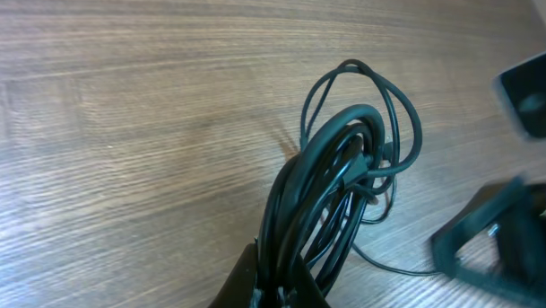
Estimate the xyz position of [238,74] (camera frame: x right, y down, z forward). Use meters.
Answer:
(-0.030, -0.069, 0.253)

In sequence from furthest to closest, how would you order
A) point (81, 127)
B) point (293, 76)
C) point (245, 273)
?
point (293, 76) → point (81, 127) → point (245, 273)

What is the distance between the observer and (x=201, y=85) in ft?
0.77

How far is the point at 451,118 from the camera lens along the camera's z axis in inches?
14.87

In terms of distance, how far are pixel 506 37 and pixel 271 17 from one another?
0.51 metres

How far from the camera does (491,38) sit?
1.665ft

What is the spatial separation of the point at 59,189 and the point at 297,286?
17.2 centimetres

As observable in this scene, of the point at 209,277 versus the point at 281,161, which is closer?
the point at 209,277

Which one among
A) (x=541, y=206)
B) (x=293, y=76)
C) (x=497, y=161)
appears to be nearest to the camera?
(x=541, y=206)

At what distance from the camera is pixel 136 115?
0.674 feet

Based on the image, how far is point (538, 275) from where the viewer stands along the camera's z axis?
0.14 m

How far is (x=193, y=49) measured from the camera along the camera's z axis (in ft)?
0.79

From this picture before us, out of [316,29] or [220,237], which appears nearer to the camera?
[220,237]

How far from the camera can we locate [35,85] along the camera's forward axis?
184 mm

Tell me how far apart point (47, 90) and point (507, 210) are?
277mm

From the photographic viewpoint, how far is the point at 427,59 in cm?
39.4

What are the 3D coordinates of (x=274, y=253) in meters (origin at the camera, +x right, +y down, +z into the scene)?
(0.001, 0.028, 0.081)

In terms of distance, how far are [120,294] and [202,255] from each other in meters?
0.05

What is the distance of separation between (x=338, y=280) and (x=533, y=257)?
0.13 metres

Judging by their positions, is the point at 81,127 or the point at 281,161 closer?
the point at 81,127

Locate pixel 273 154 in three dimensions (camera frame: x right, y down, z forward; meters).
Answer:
(0.000, 0.000, 0.244)

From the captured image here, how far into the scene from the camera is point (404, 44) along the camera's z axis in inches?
15.00

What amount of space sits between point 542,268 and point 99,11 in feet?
1.04
